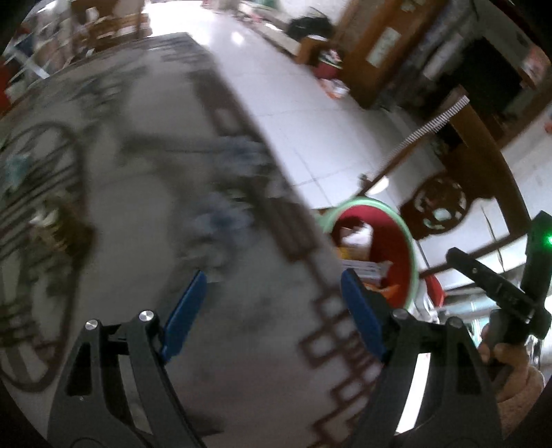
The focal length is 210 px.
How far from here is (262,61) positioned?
1765 millimetres

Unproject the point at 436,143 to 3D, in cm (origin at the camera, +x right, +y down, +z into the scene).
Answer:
(228.7, -103.2, 221.3)

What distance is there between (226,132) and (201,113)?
5.2 centimetres

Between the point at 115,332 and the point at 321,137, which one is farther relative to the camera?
the point at 321,137

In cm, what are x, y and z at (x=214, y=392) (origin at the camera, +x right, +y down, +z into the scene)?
(-5.4, 15.7, 13.5)

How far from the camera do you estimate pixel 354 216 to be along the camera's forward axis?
0.41 m

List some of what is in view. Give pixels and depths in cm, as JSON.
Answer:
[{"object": "patterned tablecloth", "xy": [247, 333], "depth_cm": 16.8}, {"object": "bin", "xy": [411, 255], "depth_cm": 37.4}]

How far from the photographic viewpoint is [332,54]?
164.2cm

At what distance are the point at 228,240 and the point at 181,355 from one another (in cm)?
11.9

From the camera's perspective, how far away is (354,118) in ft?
5.67

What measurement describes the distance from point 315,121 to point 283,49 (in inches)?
53.29

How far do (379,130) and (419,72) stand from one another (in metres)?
1.06

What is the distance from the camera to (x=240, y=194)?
0.727 feet

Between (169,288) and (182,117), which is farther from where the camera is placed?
(182,117)

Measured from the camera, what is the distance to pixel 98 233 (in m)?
0.16

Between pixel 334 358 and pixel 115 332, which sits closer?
pixel 115 332

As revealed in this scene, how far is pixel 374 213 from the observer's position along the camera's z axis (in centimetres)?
39.7

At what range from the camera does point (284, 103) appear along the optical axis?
4.957 ft
